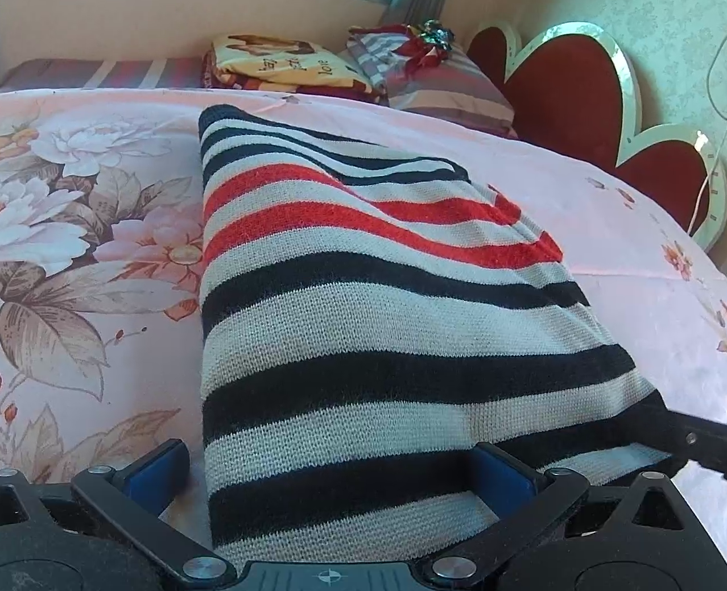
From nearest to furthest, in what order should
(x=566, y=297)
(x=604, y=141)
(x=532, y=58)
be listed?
(x=566, y=297)
(x=604, y=141)
(x=532, y=58)

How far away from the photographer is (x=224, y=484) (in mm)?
102

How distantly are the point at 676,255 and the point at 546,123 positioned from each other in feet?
3.410

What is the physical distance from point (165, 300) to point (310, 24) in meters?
1.709

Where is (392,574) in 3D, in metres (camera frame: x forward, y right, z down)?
(0.057, 0.005, 0.044)

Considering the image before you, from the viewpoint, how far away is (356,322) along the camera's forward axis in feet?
0.456

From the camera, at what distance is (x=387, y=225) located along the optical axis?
19.2 centimetres

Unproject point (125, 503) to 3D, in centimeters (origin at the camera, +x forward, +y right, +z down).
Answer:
(7.2, -5.0, 4.3)

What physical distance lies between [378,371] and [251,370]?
0.126 ft

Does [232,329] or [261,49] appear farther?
[261,49]

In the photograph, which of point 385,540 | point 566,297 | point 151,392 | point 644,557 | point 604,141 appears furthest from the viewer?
point 604,141

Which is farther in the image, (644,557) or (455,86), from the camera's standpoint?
(455,86)

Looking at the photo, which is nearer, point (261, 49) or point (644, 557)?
point (644, 557)

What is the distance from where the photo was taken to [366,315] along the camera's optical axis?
142 millimetres

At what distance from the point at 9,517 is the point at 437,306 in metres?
0.159

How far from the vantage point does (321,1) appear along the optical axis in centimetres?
143.7

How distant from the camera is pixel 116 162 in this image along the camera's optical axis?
0.842 feet

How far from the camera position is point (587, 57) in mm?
1131

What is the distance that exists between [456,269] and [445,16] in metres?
1.884

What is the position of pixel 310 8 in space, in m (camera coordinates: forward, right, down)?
(1.438, -0.190, -1.182)

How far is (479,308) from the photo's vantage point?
7.08 inches

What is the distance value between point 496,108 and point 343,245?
1.260 meters

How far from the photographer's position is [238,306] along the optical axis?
139 millimetres
